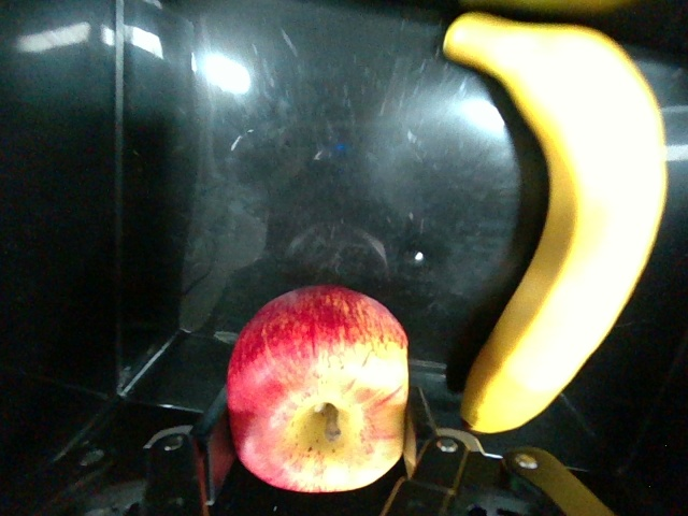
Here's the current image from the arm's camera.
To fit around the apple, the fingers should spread 6.1 cm.
